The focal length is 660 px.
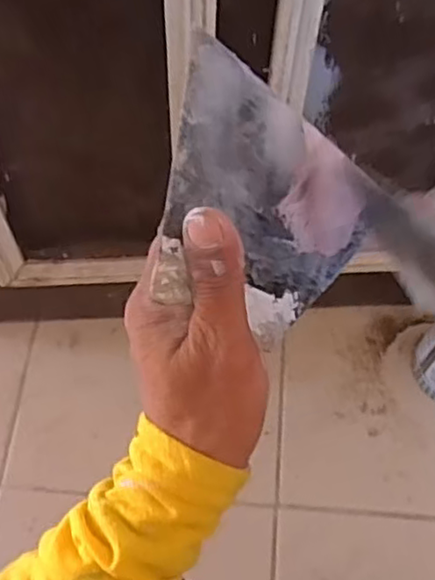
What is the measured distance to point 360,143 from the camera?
63.5 centimetres

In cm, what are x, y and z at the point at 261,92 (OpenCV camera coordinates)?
(1.9, -8.3, 28.2)

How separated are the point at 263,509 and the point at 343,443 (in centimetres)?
12.3

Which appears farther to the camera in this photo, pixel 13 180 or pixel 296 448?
pixel 296 448

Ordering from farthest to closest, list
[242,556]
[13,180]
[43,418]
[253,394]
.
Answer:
[43,418] → [242,556] → [13,180] → [253,394]

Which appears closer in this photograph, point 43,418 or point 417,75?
point 417,75

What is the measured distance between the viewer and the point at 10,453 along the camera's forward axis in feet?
2.506

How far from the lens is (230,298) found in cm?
27.3

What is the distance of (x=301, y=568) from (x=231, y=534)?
8.3cm

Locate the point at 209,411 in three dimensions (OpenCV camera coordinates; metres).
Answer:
(-0.003, 0.051, 0.276)

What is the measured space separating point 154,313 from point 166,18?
0.833 feet

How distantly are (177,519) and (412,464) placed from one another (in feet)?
1.780

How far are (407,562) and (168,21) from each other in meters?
0.596

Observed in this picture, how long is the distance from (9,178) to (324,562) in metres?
0.513

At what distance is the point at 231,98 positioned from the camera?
10.83 inches

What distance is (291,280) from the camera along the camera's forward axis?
32.1 cm

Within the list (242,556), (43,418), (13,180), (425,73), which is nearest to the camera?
(425,73)

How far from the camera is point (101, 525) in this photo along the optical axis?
0.288 m

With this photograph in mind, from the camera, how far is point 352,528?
2.371 feet

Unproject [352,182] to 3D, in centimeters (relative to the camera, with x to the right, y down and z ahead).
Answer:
(6.6, -5.3, 32.2)

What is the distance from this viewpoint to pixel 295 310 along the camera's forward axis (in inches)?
12.92

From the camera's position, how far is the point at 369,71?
1.762 feet

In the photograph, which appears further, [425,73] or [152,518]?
[425,73]
